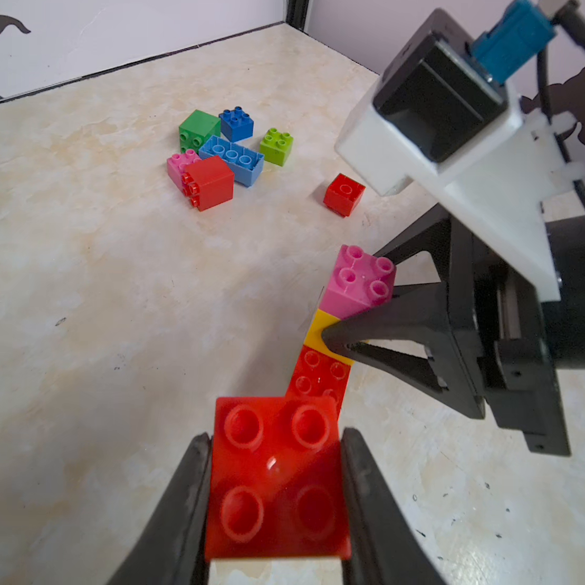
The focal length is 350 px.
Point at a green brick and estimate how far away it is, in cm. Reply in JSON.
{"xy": [199, 126], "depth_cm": 38.5}
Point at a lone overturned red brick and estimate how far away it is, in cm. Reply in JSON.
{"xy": [344, 194], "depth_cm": 36.6}
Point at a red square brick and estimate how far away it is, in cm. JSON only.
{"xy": [276, 478], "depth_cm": 8.2}
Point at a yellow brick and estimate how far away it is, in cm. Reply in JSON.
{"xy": [316, 329], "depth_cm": 20.0}
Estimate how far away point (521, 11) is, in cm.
9.6
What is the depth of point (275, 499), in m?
0.080
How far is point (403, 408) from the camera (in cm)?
26.5
